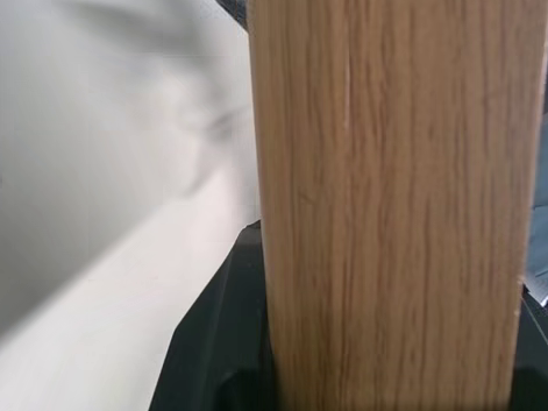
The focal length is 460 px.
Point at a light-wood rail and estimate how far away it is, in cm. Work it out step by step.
Location: (392, 186)
Edge pixels: (262, 186), (533, 186)
Apparent span = 533 - 262 = 271 px
Actual span ≈ 3.1 cm
Distance from the camera = focal length · actual span / apparent span = 460 · 3.1 / 271 = 5.3 cm
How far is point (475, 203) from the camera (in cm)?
5.1
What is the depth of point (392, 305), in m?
0.05
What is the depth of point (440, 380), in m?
0.05
